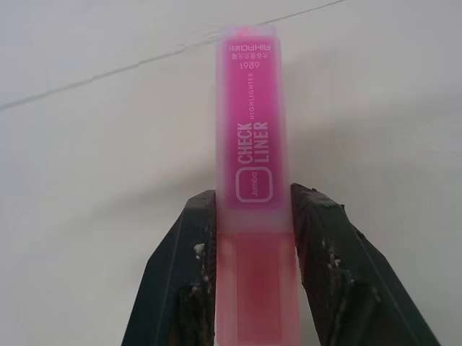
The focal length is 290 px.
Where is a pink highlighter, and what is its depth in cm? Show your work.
Position in the image: (257, 300)
Endpoints: (217, 185), (289, 185)
Span in the image = 289 − 217 = 72 px
Real span ≈ 2.4 cm
Distance = focal length × real span / span in the image = 290 × 2.4 / 72 = 9.7 cm
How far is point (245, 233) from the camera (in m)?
0.092
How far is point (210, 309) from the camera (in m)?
0.067
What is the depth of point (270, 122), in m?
0.100
